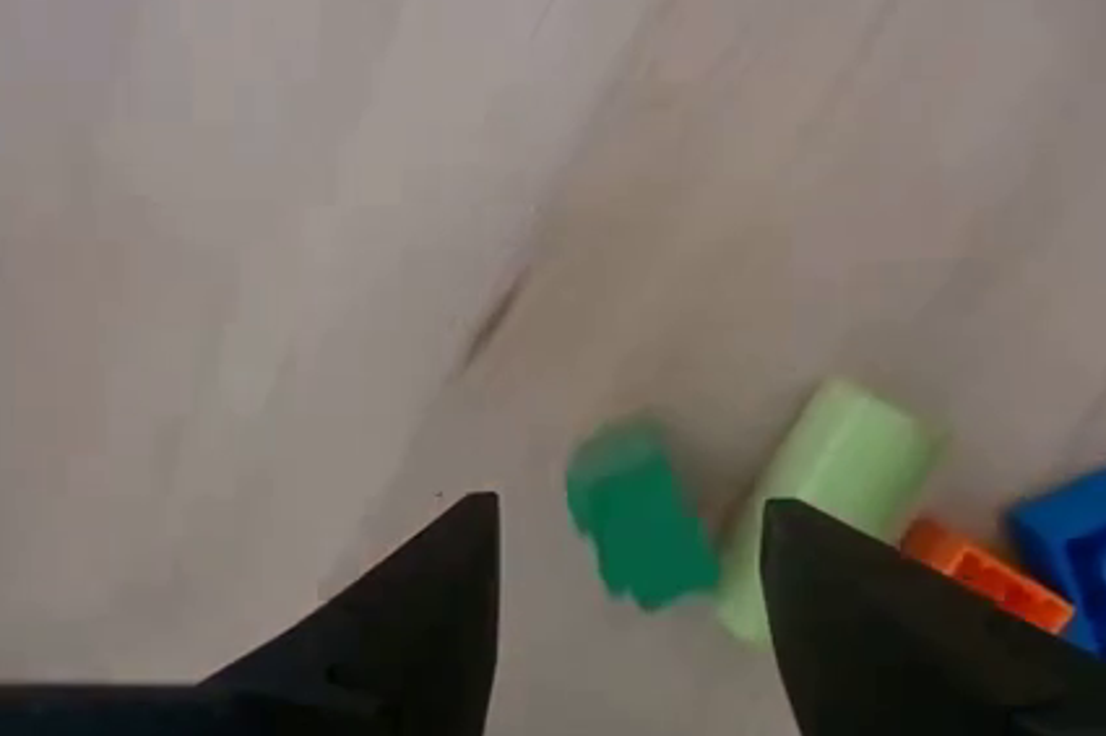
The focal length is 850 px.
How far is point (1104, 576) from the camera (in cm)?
19.0
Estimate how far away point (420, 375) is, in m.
0.20
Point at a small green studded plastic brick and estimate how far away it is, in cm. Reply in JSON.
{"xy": [633, 511], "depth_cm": 18.0}
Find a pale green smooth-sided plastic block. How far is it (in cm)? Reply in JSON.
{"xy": [857, 456], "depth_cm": 18.8}
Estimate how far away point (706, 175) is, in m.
0.19
